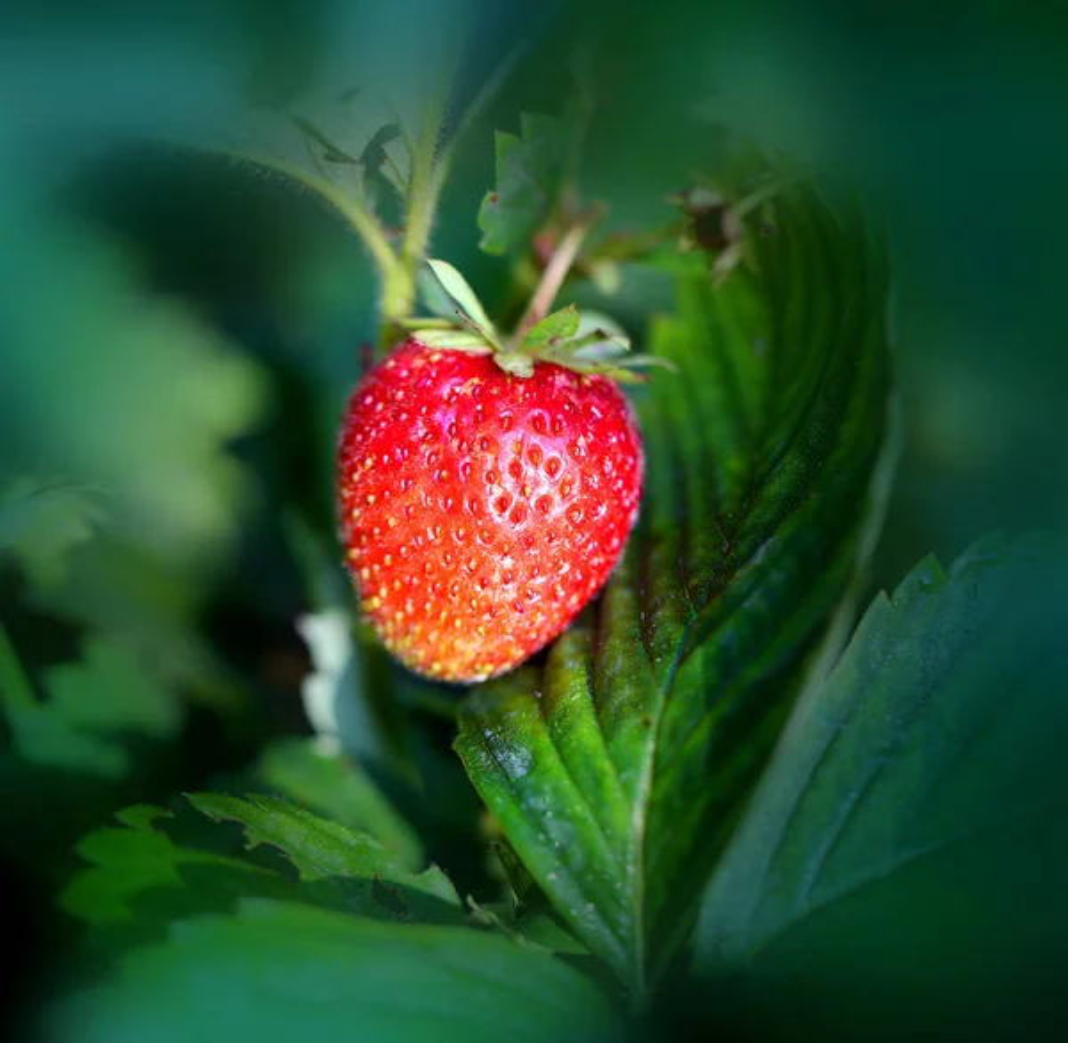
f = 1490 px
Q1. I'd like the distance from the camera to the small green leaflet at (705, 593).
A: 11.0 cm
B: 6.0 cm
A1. A

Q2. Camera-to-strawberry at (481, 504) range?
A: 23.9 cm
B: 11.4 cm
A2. B

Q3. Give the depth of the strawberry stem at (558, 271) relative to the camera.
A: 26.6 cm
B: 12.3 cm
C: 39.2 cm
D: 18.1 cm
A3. B

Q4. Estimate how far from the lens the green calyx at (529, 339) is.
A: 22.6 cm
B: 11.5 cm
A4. B

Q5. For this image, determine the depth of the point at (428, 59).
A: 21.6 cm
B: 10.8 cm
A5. B

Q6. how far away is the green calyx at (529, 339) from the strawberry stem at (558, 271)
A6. 1.1 cm.

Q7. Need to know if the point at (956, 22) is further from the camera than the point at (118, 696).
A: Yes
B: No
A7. B

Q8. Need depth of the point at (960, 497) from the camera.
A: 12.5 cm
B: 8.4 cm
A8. A

